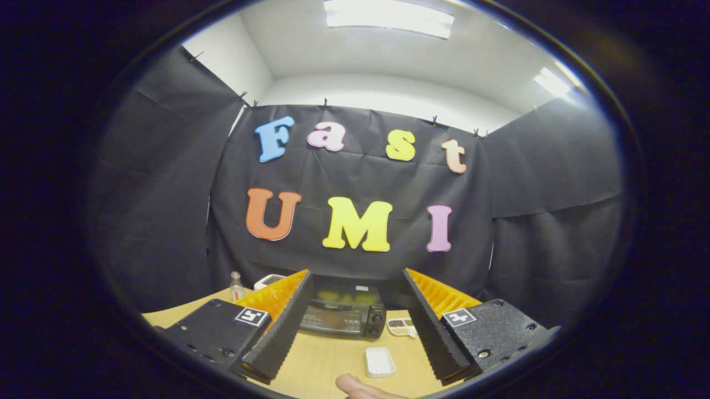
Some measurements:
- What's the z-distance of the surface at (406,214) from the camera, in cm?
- About 94.6 centimeters.
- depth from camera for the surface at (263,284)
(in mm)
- About 580 millimeters.
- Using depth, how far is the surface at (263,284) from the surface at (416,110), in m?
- About 1.541 meters.
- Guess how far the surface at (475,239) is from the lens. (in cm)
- About 93.7 centimeters.
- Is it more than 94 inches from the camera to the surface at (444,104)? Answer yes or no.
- No.
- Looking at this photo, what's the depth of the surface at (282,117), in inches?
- About 39.8 inches.
